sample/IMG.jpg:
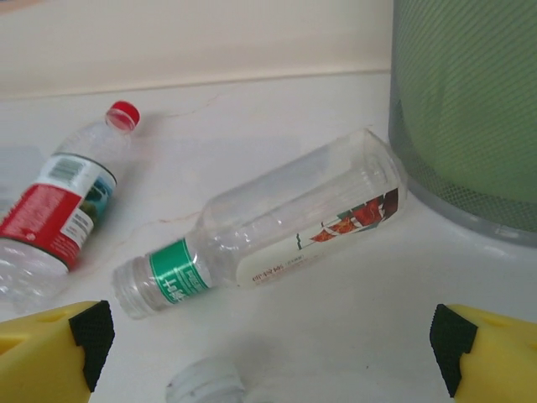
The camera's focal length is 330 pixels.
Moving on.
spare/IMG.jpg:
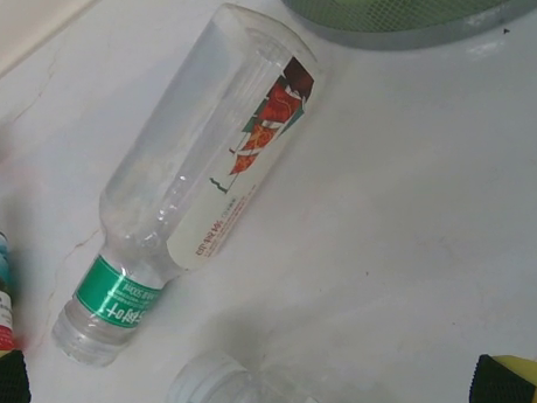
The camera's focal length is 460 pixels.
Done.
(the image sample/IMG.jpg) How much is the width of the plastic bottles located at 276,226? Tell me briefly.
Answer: 6.6 cm or so.
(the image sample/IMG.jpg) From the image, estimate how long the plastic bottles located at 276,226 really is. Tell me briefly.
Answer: 20.2 cm end to end.
